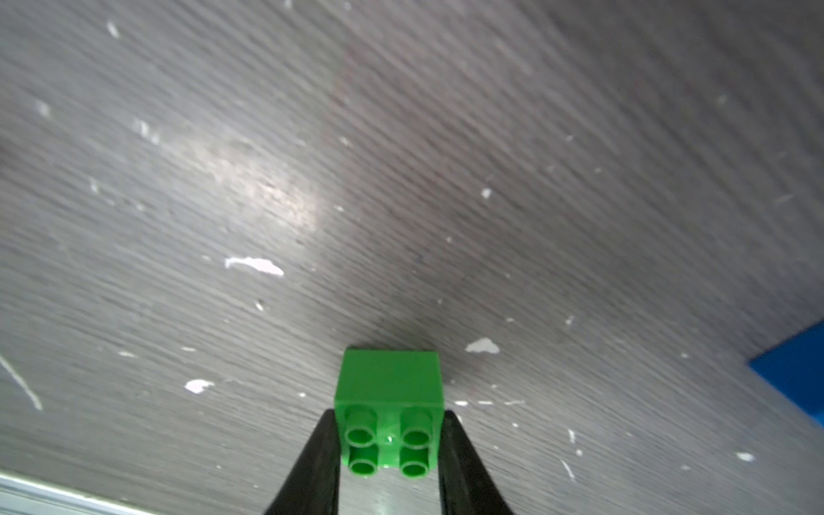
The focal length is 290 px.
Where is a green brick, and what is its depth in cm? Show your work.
Location: (390, 385)
Endpoints: (335, 412), (443, 415)
Span in pixels = √((443 − 335)² + (415 − 412)²) = 108 px
Physical span ≈ 3.2 cm
Distance = focal length × physical span ÷ span in pixels = 290 × 3.2 ÷ 108 = 8.6 cm
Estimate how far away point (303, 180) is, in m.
0.07
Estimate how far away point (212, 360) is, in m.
0.10
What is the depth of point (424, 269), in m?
0.08
